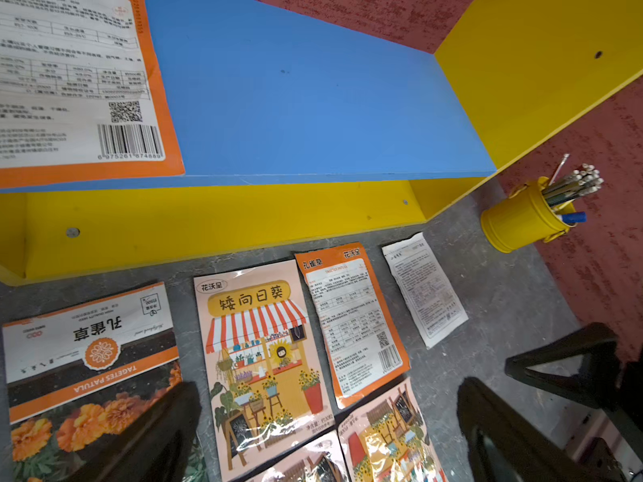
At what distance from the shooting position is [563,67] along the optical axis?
11.07 inches

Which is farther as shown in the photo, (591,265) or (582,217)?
(591,265)

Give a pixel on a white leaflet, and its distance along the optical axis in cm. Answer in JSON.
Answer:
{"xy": [424, 290], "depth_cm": 40.4}

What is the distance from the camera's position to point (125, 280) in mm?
265

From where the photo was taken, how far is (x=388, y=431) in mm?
306

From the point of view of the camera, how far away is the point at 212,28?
0.234 m

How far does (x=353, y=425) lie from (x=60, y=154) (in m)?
0.321

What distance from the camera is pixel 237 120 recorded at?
0.208 m

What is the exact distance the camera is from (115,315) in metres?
0.248

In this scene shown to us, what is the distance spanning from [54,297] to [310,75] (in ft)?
0.972

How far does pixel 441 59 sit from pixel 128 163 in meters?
0.433

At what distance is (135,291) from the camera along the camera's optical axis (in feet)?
0.853

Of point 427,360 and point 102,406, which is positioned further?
point 427,360

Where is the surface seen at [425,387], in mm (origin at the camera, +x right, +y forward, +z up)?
(136, 350, -178)

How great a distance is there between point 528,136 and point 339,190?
0.790 ft

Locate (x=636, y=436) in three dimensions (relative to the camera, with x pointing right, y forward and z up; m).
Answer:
(0.224, 0.187, -0.130)

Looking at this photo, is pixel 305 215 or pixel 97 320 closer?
pixel 97 320

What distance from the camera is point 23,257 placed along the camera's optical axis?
0.758 feet
